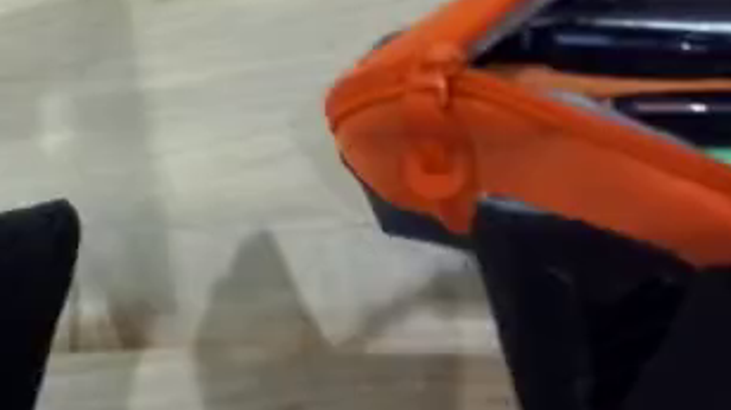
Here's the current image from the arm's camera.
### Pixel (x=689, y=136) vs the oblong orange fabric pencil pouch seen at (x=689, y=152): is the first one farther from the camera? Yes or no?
Yes

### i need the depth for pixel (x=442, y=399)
About 314 mm

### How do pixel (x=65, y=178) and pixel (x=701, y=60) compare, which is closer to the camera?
Pixel (x=701, y=60)

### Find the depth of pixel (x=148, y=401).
About 332 mm

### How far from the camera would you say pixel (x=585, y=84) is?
About 283 mm

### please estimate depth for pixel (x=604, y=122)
About 228 mm

